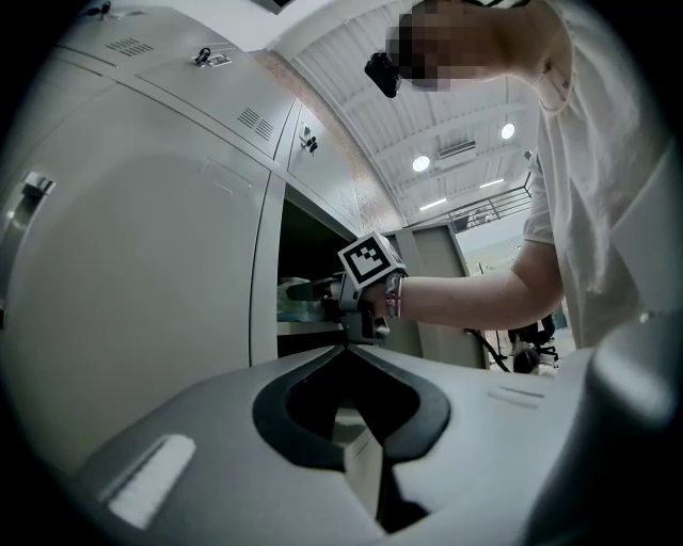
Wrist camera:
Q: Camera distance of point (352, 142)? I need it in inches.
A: Roughly 115.1 in from the viewpoint.
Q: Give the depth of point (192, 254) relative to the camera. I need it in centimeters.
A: Its depth is about 10.5 cm.
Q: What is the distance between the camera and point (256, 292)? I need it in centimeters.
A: It's roughly 15.2 cm from the lens.
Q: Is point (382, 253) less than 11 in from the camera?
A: Yes.
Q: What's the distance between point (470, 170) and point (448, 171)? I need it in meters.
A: About 0.765 m apart.
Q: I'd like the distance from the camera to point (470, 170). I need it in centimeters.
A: About 390.9 cm from the camera.
